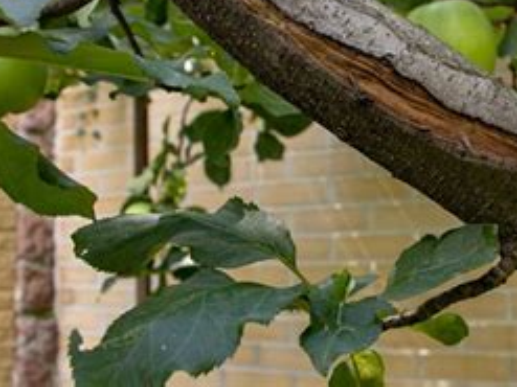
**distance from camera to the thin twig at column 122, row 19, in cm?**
86.8cm, roughly.

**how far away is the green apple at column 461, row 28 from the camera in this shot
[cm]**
Somewhere near 97.0cm.

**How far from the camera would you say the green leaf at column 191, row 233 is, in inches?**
It's 27.6in away.

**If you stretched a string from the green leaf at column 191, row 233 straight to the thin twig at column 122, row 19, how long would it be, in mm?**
The distance is about 207mm.

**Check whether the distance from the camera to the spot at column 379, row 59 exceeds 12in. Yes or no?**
Yes

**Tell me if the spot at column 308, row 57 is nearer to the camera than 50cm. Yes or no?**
No

